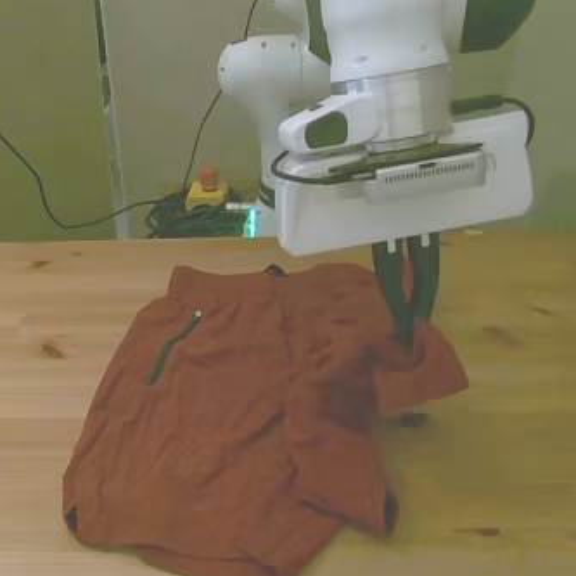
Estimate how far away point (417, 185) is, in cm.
52.0
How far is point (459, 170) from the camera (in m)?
0.521
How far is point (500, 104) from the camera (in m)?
0.518
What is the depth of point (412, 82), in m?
0.474
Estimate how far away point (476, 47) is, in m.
0.557
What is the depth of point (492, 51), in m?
0.565
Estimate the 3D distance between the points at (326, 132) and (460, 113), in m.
0.113
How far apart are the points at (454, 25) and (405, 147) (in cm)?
12.2
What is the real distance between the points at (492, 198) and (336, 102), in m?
0.142
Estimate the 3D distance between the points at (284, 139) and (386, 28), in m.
0.103
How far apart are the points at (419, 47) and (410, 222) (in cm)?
12.9
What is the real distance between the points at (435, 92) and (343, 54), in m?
0.070
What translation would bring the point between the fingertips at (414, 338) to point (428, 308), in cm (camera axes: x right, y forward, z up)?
0.5, -1.9, 2.5
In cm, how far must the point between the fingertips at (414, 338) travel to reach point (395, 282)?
5.8
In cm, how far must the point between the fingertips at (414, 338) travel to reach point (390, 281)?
6.2
